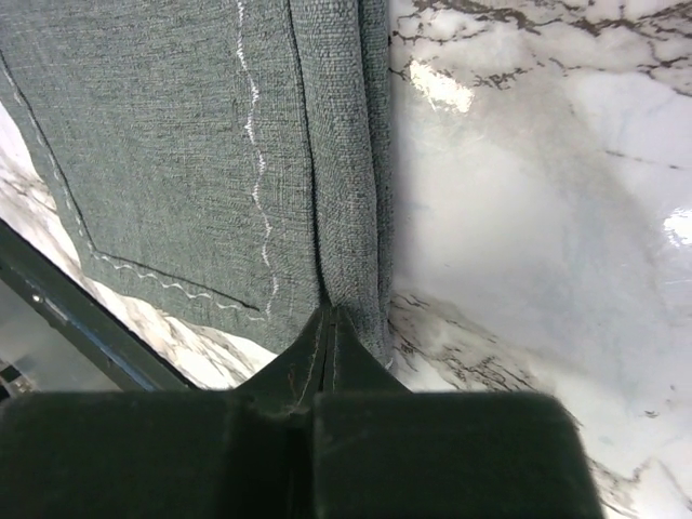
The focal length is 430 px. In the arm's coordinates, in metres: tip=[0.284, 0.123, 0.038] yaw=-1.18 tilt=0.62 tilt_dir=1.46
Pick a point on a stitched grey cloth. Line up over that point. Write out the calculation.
Stitched grey cloth: pixel (208, 137)
Where the gripper would land: (344, 304)
Error right in the picture: about -0.069 m
Error up in the picture: about 0.049 m
Picture right, in the arm's axes = (cos(yaw), sin(yaw)) = (cos(-1.18), sin(-1.18)) = (0.381, -0.925)
Picture up, in the arm's axes = (-sin(yaw), cos(yaw)) = (0.925, 0.381)
Move = error right * picture right + error up * picture up = -0.069 * (0.381, -0.925) + 0.049 * (0.925, 0.381) = (0.019, 0.082) m
Goal = tip + move = (0.284, 0.123) + (0.019, 0.082) = (0.303, 0.205) m
Distance to move = sqrt(0.019^2 + 0.082^2) = 0.084 m
Lined up before the move (within 0.02 m)? 0.084 >= 0.02, so no
